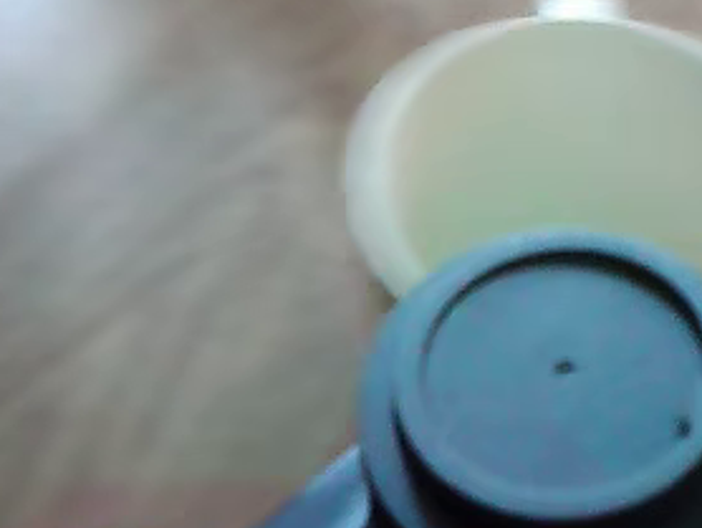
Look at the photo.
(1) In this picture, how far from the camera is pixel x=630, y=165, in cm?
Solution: Looks like 24.3 cm.
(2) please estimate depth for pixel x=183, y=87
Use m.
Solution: Estimated at 0.321 m.
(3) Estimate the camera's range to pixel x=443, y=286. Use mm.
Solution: The camera is 94 mm from pixel x=443, y=286.
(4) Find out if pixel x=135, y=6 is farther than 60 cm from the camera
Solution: no
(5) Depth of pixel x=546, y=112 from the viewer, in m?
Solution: It's about 0.237 m away.
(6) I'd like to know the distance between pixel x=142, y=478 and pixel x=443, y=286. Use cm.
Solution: I'd say 17.7 cm.
